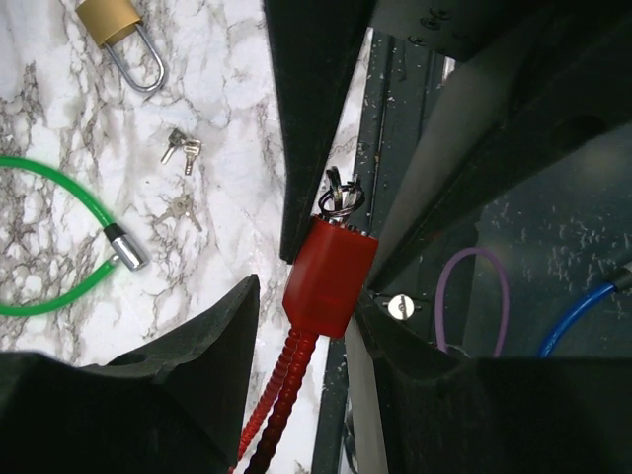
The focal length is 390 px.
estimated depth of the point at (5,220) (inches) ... 17.7
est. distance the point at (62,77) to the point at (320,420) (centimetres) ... 50.0
